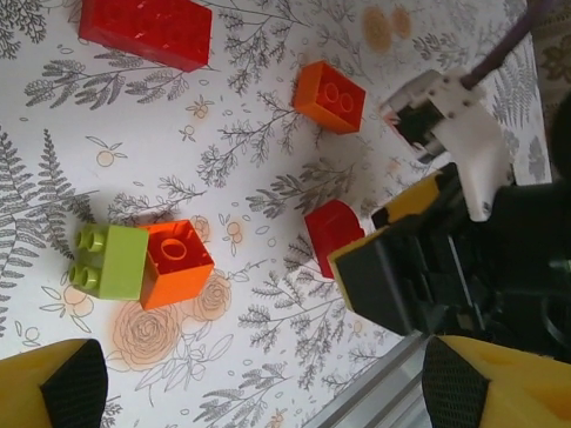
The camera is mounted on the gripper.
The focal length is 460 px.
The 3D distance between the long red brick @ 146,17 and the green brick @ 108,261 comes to 0.119 meters.
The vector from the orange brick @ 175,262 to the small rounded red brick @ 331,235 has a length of 0.126 meters.
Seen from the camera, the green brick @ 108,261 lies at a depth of 0.192 meters.
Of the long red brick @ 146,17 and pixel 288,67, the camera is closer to the long red brick @ 146,17.
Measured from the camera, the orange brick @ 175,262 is 0.220 meters away.
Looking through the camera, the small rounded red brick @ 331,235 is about 0.313 meters away.
